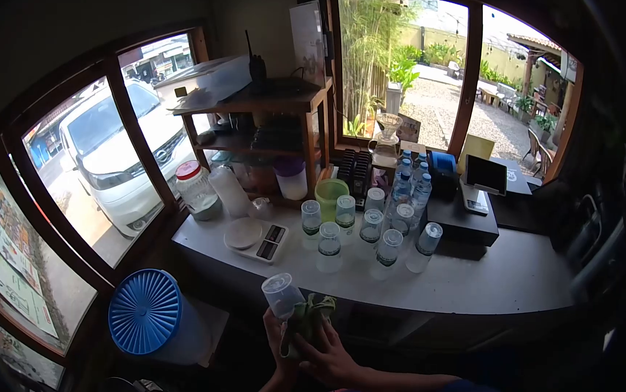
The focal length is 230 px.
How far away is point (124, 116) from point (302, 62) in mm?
692

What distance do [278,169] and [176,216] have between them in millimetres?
555

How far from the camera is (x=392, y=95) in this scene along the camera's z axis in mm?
3784

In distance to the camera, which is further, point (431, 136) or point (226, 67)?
point (431, 136)

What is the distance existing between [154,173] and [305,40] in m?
0.787

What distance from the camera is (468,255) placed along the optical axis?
687 millimetres

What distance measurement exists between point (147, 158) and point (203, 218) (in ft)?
1.211

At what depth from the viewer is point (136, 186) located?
5.642ft

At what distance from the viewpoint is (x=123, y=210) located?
1.718 metres

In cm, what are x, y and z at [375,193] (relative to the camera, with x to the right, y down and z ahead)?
(20.5, -0.9, 71.8)

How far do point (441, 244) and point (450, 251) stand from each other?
5.1cm

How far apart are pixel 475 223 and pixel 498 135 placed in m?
5.246

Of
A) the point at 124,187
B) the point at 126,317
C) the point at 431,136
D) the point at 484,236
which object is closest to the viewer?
the point at 126,317

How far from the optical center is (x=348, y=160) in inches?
38.83

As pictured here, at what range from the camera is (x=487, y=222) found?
2.249 ft

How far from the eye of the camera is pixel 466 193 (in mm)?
779

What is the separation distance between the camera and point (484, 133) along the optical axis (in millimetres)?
3889

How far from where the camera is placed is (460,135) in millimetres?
929

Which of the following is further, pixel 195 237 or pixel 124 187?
pixel 124 187

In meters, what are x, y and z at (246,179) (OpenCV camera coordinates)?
(-0.301, -0.073, 0.988)

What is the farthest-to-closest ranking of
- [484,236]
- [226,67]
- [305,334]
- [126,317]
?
[226,67]
[484,236]
[126,317]
[305,334]

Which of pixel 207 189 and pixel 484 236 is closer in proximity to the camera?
pixel 484 236

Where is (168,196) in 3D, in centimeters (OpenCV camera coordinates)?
(-65.0, 0.5, 85.8)
